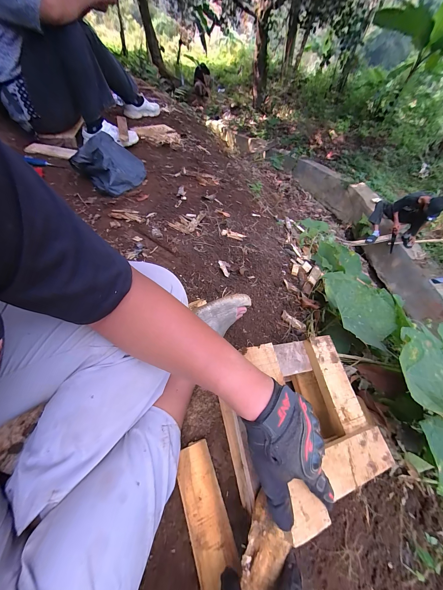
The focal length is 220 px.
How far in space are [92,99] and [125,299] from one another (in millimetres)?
1310

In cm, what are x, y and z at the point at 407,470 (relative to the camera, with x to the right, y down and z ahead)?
(41.9, 39.4, 50.3)

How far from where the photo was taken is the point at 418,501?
0.524m

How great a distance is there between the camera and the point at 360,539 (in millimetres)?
413

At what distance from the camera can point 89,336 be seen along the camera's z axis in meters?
0.319

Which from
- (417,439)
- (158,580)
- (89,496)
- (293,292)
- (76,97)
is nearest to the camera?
(89,496)

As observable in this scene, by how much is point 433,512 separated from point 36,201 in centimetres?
93.1

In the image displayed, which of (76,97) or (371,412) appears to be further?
(76,97)

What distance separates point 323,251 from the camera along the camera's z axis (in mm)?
1112

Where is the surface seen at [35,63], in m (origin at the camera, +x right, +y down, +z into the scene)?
(-0.761, -0.947, 0.914)

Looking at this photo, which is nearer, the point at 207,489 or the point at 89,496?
the point at 89,496

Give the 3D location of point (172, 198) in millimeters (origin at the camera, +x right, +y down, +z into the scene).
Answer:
(-208, -410, 946)

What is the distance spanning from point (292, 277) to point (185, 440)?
24.58 inches

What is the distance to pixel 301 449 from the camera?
9.90 inches

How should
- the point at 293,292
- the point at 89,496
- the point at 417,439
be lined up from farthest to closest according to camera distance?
1. the point at 293,292
2. the point at 417,439
3. the point at 89,496

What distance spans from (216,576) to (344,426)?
0.966ft

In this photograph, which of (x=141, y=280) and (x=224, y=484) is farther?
(x=224, y=484)

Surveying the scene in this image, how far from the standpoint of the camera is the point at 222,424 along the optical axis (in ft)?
1.464

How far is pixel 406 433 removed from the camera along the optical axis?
53.1 centimetres

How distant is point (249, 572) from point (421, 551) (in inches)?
16.13

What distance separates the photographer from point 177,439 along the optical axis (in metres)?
0.380

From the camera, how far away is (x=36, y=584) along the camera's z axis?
22.2cm

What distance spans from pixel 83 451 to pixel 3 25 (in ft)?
4.860
